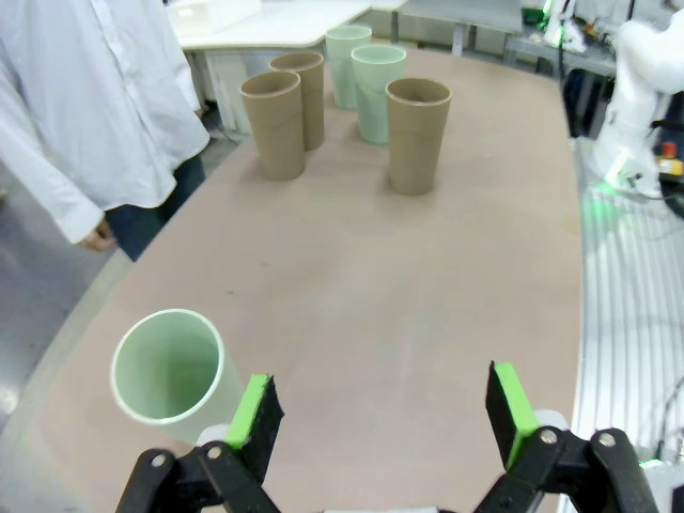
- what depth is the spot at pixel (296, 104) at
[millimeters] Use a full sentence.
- The z-distance from the camera to the spot at pixel (296, 104) is 513 mm.
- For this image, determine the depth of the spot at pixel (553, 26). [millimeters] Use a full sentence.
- By my estimate, the spot at pixel (553, 26) is 1514 mm from the camera.
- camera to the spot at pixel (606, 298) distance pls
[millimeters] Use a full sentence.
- By my estimate, the spot at pixel (606, 298) is 594 mm from the camera.
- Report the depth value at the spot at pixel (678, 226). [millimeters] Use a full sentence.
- Measured from the camera, the spot at pixel (678, 226) is 708 mm away.
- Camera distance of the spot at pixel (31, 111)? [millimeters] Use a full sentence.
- The spot at pixel (31, 111) appears at a camera distance of 493 mm.
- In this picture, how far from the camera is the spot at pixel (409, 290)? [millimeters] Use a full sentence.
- The image puts the spot at pixel (409, 290) at a depth of 462 mm.
